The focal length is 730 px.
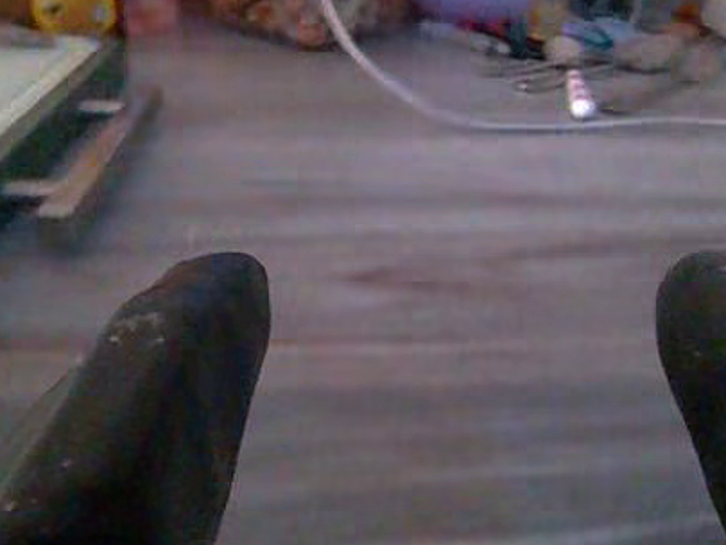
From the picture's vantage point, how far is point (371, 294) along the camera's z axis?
24.2 cm

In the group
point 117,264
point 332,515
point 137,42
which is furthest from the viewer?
point 137,42

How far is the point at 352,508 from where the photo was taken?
167 millimetres

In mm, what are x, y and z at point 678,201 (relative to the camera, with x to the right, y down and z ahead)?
(147, -33, 328)

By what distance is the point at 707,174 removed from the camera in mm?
359

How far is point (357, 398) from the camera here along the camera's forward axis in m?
0.198

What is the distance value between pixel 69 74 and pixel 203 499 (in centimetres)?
31.4

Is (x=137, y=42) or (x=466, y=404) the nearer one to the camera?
(x=466, y=404)

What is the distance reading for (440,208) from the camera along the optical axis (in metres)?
0.302

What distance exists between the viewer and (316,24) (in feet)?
1.582

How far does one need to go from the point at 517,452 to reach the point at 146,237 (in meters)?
0.151

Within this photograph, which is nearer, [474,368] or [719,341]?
[719,341]

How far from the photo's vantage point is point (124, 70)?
1.324 ft

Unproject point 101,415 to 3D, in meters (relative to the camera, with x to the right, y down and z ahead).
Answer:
(-0.023, 0.012, 0.065)

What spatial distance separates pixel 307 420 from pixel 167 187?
146 millimetres

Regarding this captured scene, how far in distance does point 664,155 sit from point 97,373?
0.367 meters

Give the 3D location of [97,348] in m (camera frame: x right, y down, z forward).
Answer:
(-0.026, 0.007, 0.075)

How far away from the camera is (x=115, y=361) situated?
0.235 ft

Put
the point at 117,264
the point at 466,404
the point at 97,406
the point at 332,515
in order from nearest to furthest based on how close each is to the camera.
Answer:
the point at 97,406, the point at 332,515, the point at 466,404, the point at 117,264

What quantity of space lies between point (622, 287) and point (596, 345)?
4.2 centimetres

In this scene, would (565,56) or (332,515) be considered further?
(565,56)

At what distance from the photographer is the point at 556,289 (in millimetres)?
255

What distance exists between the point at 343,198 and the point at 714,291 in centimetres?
22.5
